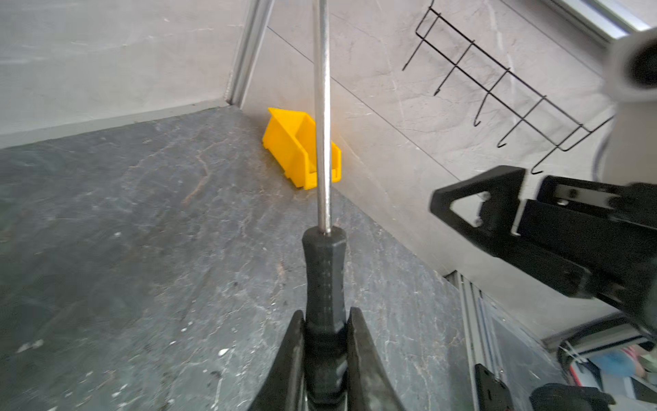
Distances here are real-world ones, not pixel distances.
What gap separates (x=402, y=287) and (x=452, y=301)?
14.8 centimetres

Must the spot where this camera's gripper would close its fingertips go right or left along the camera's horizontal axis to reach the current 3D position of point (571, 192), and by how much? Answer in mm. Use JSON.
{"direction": "right", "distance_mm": 151}

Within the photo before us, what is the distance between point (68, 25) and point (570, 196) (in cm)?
54.4

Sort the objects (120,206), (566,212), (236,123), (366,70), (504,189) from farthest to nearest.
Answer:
1. (236,123)
2. (366,70)
3. (120,206)
4. (504,189)
5. (566,212)

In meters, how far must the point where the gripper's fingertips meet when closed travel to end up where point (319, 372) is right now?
0.03

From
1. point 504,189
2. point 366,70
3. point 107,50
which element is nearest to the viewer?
point 504,189

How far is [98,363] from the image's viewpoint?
20.2cm

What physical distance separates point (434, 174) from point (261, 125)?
0.45m

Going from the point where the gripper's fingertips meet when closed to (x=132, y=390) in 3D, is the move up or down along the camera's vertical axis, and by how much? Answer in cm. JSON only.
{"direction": "down", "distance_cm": 10.8}

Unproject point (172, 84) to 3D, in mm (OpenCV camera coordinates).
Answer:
(-318, -213, 470)

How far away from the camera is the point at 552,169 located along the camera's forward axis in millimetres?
468

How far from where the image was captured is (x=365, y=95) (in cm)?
52.4

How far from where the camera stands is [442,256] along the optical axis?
0.62m

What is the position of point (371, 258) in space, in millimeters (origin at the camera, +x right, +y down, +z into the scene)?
(87, 118, 470)

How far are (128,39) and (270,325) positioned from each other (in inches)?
17.88

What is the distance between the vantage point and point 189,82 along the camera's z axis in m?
0.51

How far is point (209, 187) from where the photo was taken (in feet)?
1.27

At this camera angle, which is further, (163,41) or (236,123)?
(236,123)

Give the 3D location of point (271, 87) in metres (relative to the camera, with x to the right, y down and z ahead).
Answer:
(-0.144, -0.257, 0.579)

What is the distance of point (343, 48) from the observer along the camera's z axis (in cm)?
50.0

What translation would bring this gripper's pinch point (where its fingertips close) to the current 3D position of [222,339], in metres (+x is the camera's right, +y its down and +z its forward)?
(-0.117, 0.099, 0.163)

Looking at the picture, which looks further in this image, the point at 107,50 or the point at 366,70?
the point at 366,70

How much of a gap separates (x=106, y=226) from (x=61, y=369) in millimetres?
138

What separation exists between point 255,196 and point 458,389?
17.84 inches

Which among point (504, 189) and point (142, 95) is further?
point (142, 95)

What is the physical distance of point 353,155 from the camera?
1.940 feet

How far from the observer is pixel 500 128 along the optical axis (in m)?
0.47
